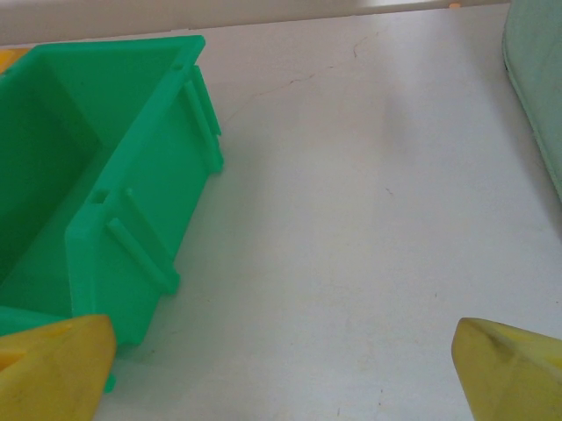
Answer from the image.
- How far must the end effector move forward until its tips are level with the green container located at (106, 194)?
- Roughly 55 millimeters.
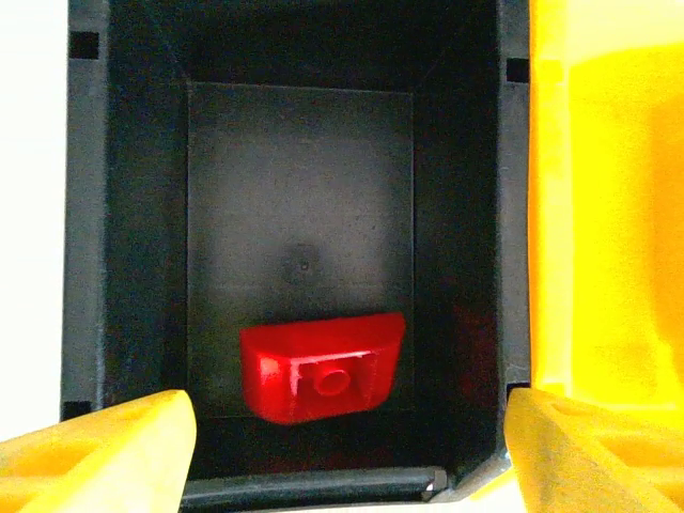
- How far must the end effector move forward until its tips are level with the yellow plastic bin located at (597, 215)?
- Roughly 118 millimeters.
